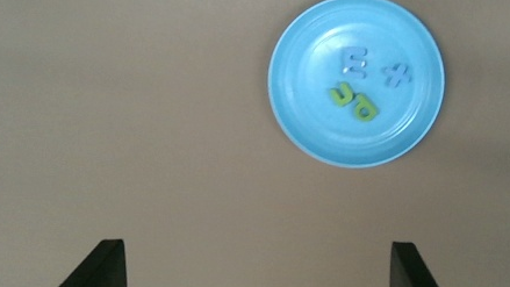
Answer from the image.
(1) Which direction along each gripper axis, and how far, to get the fingertips on the blue plate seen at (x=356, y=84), in mm? Number only. Positive means right and down and forward.
Solution: [93, -46, 377]
